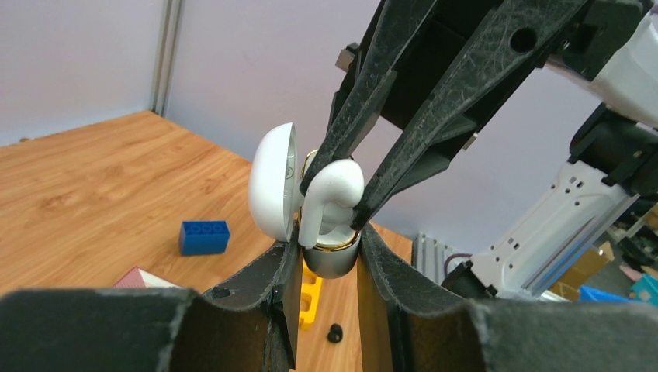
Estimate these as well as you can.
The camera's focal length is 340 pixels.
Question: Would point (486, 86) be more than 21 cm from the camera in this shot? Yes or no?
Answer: no

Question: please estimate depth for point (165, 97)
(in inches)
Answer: Measured from the camera, point (165, 97) is 33.0 in away.

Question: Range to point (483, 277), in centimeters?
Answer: Point (483, 277) lies at roughly 45.9 cm from the camera.

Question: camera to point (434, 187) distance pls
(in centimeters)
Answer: Point (434, 187) has a depth from the camera of 77.2 cm.

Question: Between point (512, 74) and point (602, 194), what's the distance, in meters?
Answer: The straight-line distance between point (512, 74) and point (602, 194) is 0.358 m.

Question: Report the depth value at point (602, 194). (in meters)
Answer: Point (602, 194) appears at a camera distance of 0.386 m.

